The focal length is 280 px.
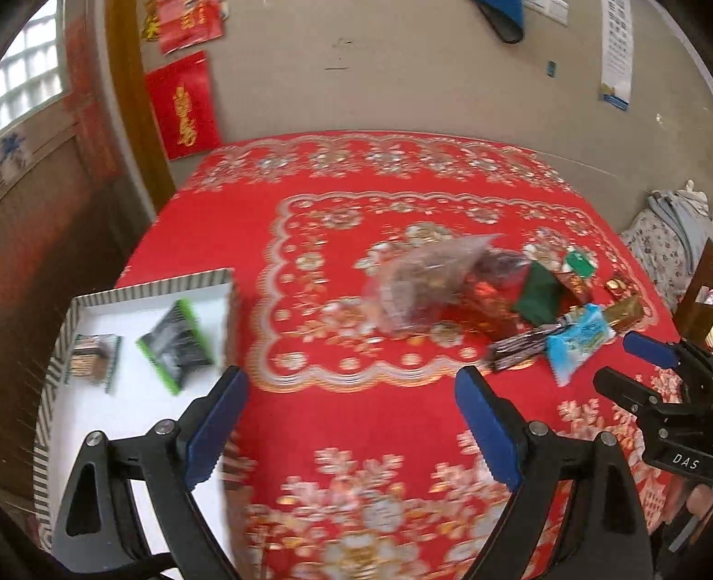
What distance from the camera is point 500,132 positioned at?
0.585 metres

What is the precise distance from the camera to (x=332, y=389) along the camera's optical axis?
0.657 feet

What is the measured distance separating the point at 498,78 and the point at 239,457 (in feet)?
2.709

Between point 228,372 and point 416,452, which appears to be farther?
point 416,452

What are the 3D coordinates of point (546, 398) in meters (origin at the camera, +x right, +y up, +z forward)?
(0.166, -0.093, 0.190)

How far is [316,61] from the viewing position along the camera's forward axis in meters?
0.448

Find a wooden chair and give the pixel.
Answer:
(702, 294)

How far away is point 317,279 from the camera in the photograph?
0.889ft

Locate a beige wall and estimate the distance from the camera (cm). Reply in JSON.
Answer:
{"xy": [400, 84], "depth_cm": 50.1}

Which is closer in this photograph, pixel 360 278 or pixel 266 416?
pixel 266 416

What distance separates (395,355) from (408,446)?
0.242ft

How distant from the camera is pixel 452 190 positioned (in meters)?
0.399

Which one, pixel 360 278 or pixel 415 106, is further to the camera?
pixel 415 106

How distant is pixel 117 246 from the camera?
45.5cm

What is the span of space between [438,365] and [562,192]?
0.504m

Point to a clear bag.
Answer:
(427, 285)

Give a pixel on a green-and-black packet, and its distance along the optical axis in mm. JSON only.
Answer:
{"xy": [178, 347], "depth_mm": 183}

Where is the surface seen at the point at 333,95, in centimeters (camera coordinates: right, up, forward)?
(-4.9, 43.1, 51.4)

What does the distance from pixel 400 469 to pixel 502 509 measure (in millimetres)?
87

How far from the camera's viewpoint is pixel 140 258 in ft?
0.967

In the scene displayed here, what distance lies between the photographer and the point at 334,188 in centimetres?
38.8
